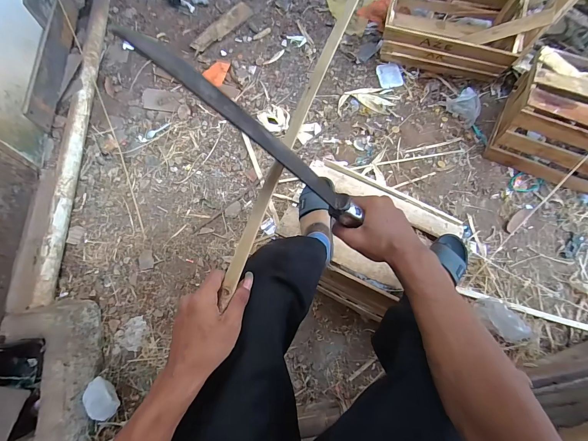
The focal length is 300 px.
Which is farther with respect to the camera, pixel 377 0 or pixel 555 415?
pixel 377 0

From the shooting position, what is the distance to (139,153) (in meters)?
1.53

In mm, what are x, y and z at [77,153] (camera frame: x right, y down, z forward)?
(-1064, -331, 1468)

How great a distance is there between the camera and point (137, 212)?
141.1cm

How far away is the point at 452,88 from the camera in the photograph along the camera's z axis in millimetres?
1680

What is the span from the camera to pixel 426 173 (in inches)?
57.70

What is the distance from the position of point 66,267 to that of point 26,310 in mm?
211

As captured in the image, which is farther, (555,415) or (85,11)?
(85,11)

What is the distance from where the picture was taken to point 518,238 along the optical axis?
4.460ft

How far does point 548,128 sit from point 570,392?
96.5 centimetres

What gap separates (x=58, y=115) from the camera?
1490mm

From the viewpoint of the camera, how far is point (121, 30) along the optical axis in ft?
0.80

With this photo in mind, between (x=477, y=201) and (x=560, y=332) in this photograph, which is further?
(x=477, y=201)

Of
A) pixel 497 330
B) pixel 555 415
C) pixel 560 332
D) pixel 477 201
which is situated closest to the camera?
pixel 555 415

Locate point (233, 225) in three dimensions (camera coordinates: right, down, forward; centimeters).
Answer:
(-27.5, 2.4, 136.4)

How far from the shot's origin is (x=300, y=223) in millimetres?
872

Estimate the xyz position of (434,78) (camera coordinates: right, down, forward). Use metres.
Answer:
(0.804, -0.815, 1.710)

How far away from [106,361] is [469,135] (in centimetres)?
199.0

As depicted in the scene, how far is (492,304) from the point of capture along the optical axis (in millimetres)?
1183

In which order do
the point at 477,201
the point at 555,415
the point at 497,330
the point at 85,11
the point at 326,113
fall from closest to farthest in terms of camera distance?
1. the point at 555,415
2. the point at 497,330
3. the point at 477,201
4. the point at 326,113
5. the point at 85,11

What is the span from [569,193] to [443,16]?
1247 millimetres

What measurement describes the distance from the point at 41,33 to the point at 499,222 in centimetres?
241.7

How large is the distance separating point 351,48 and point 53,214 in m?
1.79
